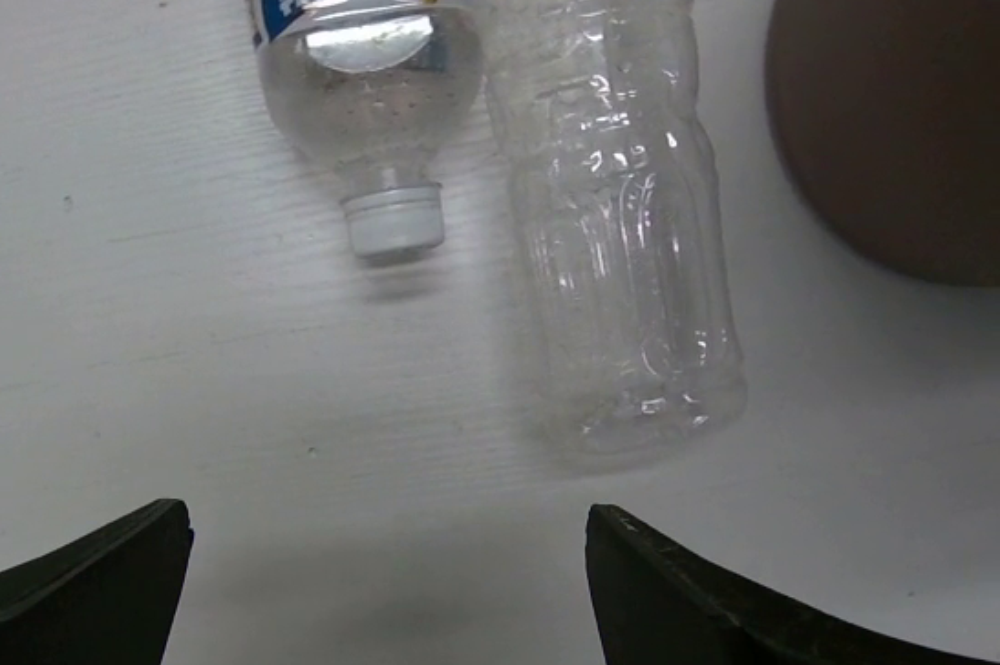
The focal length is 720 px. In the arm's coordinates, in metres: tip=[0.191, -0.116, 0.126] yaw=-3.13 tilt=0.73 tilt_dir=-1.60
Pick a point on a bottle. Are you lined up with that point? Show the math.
Bottle: pixel (591, 72)
Spot straight below the gripper: (384, 434)
Gap right in the image ~ 0.057 m
Gap up in the image ~ 0.109 m
Image right, in the arm's axes = (cos(yaw), sin(yaw)) = (cos(-3.13), sin(-3.13)) = (-1.000, -0.012)
Image up, in the arm's axes = (-sin(yaw), cos(yaw)) = (0.012, -1.000)
Move = gap right * image right + gap up * image up = 0.057 * (-1.000, -0.012) + 0.109 * (0.012, -1.000) = (-0.056, -0.110) m
New position = tip + move = (0.191, -0.116) + (-0.056, -0.110) = (0.135, -0.226) m
Length of the move = sqrt((-0.056)**2 + (-0.110)**2) = 0.123 m
Lined up (within 0.02 m)? 0.123 >= 0.02, so no
